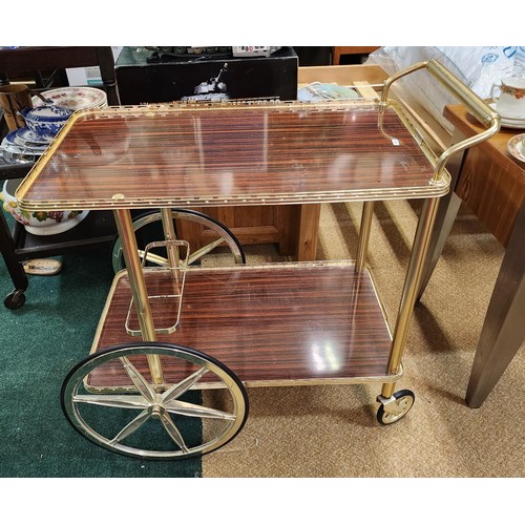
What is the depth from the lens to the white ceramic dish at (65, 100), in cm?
147.4
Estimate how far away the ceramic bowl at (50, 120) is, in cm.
131.6
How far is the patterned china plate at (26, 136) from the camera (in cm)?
133.3
